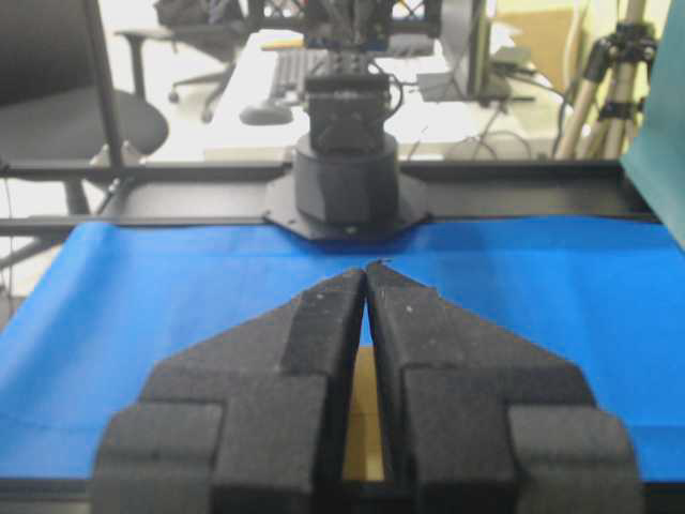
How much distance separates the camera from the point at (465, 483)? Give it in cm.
8.1 cm
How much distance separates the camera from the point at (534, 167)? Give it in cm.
74.1 cm
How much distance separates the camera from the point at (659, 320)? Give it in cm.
49.0 cm
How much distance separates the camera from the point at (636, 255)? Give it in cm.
56.9 cm
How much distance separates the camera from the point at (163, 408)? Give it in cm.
8.6 cm
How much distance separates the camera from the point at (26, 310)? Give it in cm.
53.4 cm
